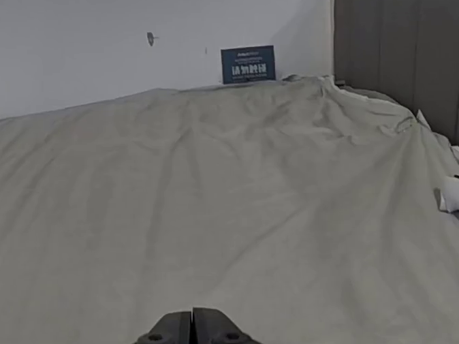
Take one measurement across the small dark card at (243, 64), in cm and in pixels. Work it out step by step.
Actual span ≈ 17.1 cm
Edge pixels: (223, 67), (273, 62)
Span in pixels = √((273 − 223)² + (67 − 62)²) = 50 px
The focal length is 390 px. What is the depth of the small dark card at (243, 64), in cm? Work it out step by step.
Depth = focal length × actual span / span in pixels = 390 × 17.1 / 50 = 133.4 cm
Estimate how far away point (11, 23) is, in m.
1.13
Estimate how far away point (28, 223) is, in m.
0.55
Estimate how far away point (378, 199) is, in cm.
50.9
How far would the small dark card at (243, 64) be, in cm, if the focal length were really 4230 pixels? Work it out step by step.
Depth = focal length × actual span / span in pixels = 4230 × 17.1 / 50 = 1446.7 cm
